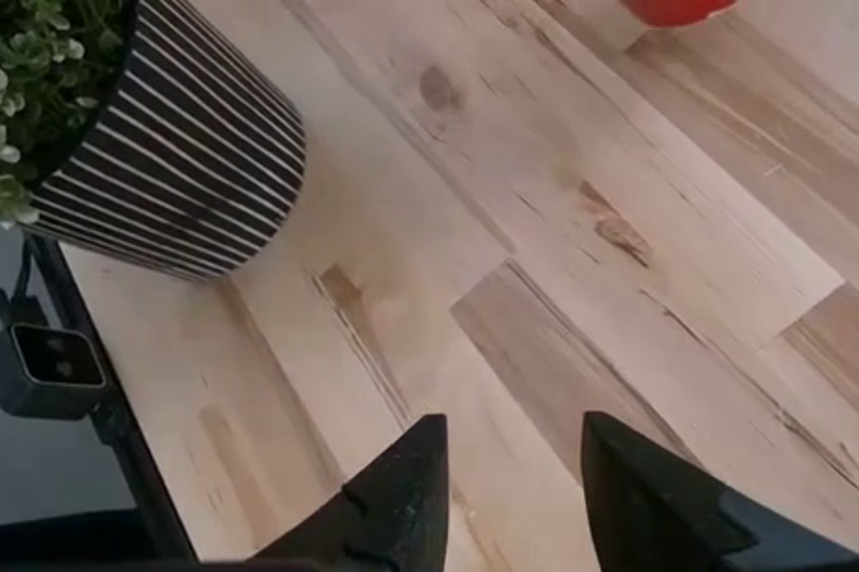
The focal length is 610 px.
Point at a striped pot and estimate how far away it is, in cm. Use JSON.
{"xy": [168, 195], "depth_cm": 27.0}
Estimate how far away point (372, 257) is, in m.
0.311
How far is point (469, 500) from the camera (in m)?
0.268
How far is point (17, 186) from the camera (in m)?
0.213
